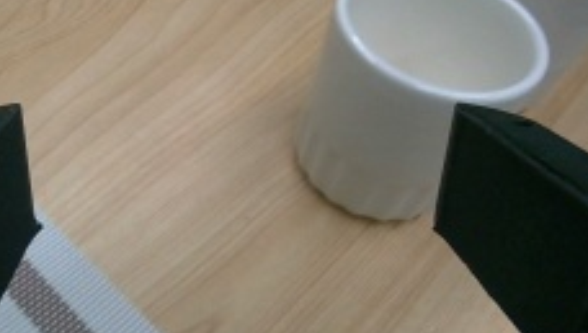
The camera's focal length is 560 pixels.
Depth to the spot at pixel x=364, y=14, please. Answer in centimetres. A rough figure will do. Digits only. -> 19
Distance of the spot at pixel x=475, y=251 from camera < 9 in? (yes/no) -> Yes.
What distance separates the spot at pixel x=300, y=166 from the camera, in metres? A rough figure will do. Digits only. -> 0.22
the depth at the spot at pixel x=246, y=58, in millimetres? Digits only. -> 248
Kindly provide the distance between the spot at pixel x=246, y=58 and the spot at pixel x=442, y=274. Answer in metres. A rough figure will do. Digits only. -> 0.12
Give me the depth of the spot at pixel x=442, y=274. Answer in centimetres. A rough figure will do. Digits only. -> 20
